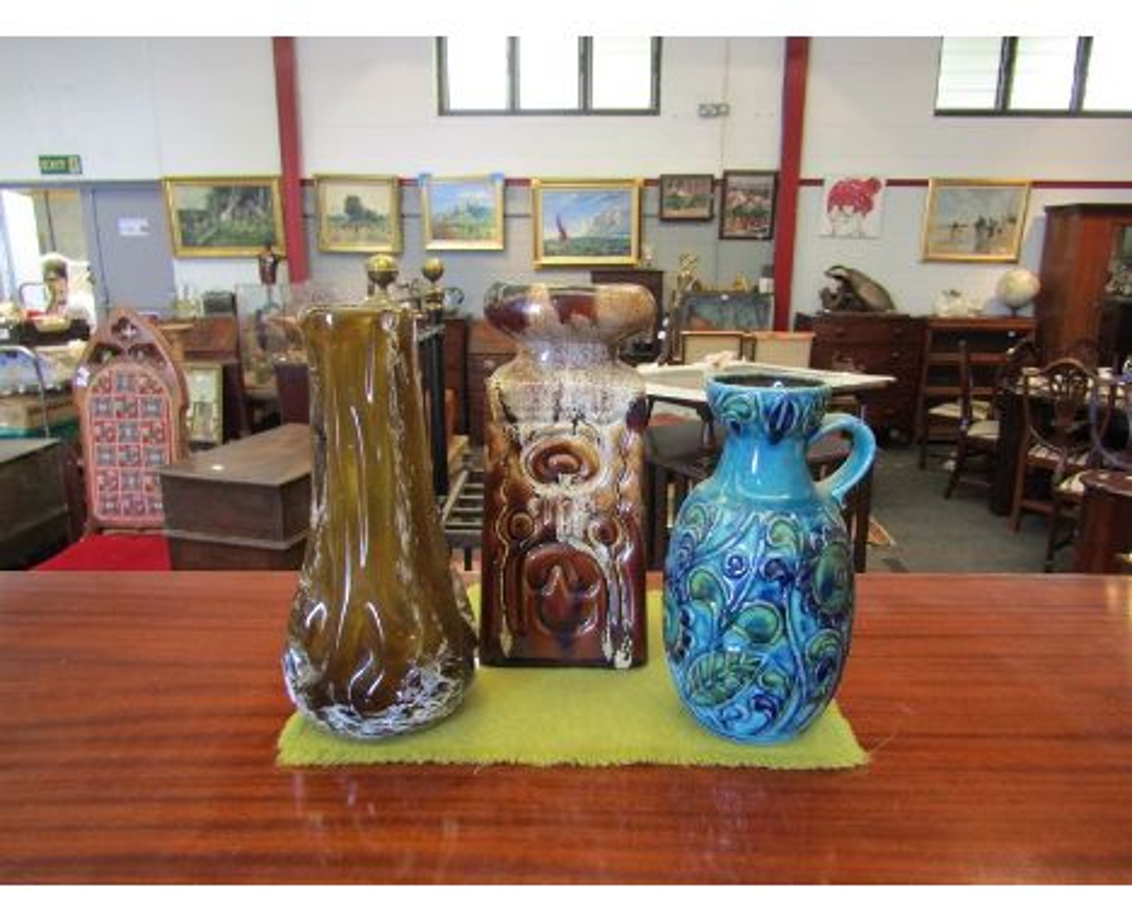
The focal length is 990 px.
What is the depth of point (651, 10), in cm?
58.1
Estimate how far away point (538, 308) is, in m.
0.642
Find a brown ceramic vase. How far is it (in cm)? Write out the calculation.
Location: (567, 480)
Edge pixels: (562, 663), (567, 291)
Apparent size = √((567 − 562)² + (663 − 291)²) = 372 px
Actual size ≈ 25.1 cm
Depth = focal length × actual size / apparent size = 990 × 25.1 / 372 = 66.8 cm
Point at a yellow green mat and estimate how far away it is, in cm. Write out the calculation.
Location: (574, 724)
Edge pixels: (284, 729), (845, 724)
Apparent size = √((845 − 284)² + (729 − 724)²) = 561 px
Actual size ≈ 35.7 cm
Depth = focal length × actual size / apparent size = 990 × 35.7 / 561 = 63.0 cm
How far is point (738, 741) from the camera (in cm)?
61.4
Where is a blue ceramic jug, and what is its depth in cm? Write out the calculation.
Location: (763, 564)
Edge pixels: (743, 738), (782, 380)
Apparent size = √((782 − 743)² + (738 − 380)²) = 360 px
Actual size ≈ 21.0 cm
Depth = focal length × actual size / apparent size = 990 × 21.0 / 360 = 57.8 cm
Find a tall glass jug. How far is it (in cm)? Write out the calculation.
Location: (376, 538)
Edge pixels: (361, 305), (385, 736)
Apparent size = √((385 − 361)² + (736 − 305)²) = 432 px
Actual size ≈ 25.8 cm
Depth = focal length × actual size / apparent size = 990 × 25.8 / 432 = 59.1 cm
